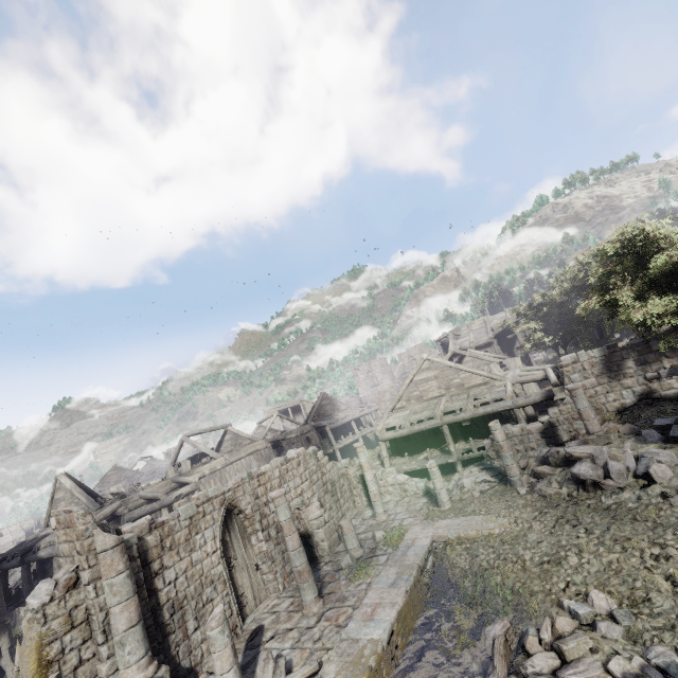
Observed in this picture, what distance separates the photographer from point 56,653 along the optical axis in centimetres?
783

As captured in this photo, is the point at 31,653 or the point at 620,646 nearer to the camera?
the point at 620,646

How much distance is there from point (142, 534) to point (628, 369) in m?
20.0

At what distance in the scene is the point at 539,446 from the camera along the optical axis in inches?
651

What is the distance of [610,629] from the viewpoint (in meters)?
7.05

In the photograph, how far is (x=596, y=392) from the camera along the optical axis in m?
15.6

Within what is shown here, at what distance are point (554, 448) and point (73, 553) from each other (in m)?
16.8

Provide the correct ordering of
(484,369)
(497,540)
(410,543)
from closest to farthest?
(497,540) < (410,543) < (484,369)

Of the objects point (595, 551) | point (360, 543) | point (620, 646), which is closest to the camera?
point (620, 646)

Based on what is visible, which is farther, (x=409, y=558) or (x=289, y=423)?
(x=289, y=423)

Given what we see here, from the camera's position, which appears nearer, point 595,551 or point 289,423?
point 595,551

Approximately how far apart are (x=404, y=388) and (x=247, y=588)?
15498mm

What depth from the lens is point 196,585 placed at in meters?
11.0

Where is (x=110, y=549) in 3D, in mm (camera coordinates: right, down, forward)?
(-5998, 5525, 8906)

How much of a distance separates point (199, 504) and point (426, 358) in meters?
16.7

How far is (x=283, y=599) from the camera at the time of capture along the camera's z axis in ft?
42.3

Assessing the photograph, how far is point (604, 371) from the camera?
50.8 feet

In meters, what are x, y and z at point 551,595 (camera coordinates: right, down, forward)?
(5.42, 6.56, 8.66)

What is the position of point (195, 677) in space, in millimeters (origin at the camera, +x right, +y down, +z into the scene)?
(-4238, 9992, 10008)

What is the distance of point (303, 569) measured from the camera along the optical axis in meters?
11.5

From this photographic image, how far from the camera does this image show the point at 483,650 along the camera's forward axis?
797 centimetres

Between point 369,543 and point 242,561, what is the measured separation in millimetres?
5674

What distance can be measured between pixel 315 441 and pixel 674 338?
3110cm
